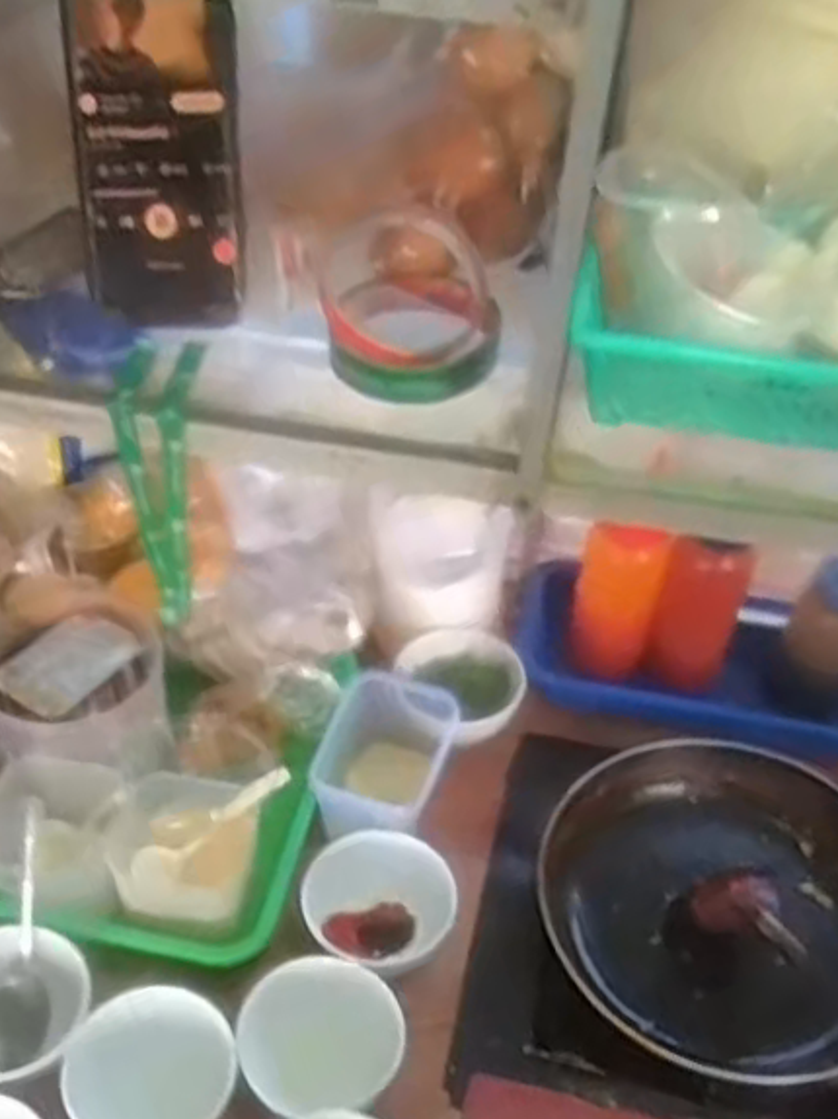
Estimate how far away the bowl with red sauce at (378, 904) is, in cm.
72.2
